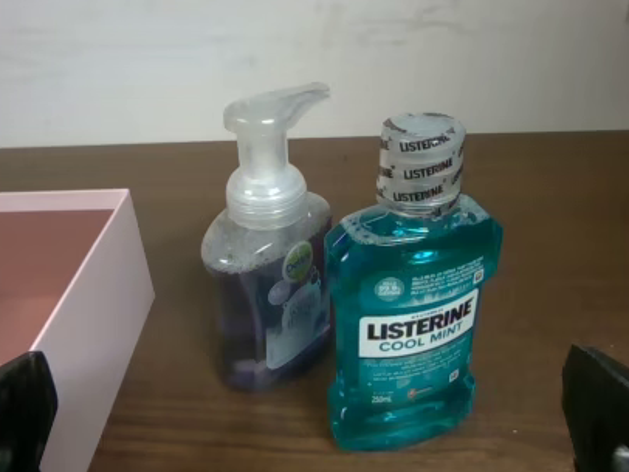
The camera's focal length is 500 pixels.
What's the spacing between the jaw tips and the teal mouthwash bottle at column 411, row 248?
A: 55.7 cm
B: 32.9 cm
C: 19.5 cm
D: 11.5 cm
D
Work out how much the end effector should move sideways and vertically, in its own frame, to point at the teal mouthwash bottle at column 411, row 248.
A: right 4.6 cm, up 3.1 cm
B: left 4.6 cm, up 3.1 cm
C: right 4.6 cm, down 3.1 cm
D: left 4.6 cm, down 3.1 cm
C
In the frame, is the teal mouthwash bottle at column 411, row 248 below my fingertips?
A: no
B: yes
A
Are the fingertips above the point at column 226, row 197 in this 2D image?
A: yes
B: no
B
